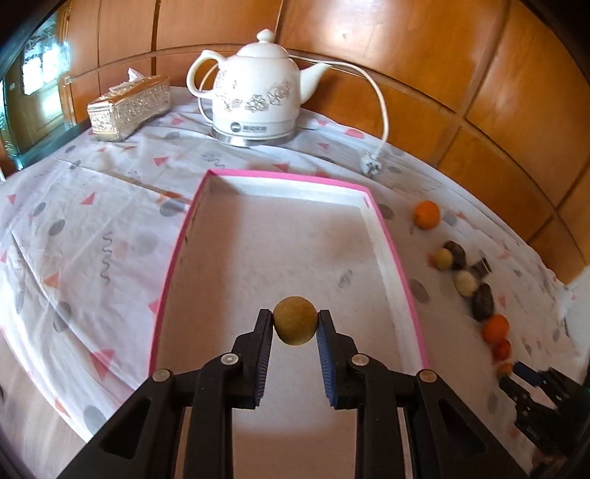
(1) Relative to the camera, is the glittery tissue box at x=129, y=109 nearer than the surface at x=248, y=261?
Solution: nope
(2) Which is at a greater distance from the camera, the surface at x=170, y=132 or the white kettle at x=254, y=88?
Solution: The surface at x=170, y=132 is the more distant one.
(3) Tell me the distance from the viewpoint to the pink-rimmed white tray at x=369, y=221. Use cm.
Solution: The camera is 24.7 cm from the pink-rimmed white tray at x=369, y=221.
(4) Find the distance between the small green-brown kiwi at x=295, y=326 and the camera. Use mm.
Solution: It's roughly 103 mm from the lens.
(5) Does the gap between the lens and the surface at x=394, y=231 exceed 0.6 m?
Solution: nope
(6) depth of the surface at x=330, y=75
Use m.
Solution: Approximately 0.326 m.
